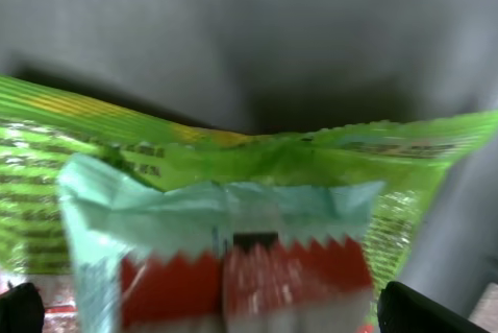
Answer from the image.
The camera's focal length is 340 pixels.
range to the green packet at (27, 122) from gripper tips: 2.6 inches
